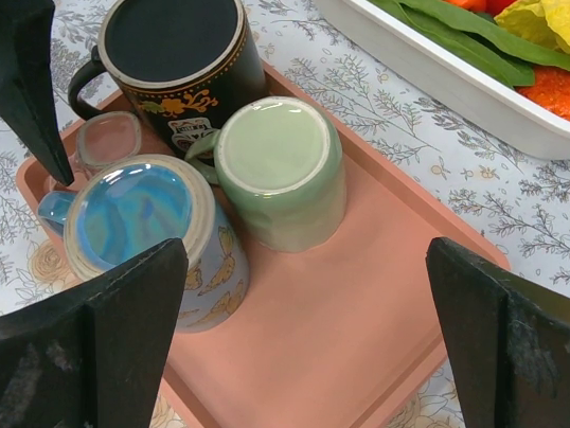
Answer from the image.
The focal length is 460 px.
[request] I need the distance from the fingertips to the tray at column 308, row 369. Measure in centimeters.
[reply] 20
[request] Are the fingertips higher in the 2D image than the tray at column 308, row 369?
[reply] yes
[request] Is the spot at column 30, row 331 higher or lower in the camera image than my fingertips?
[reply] lower
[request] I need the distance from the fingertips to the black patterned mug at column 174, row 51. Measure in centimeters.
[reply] 21
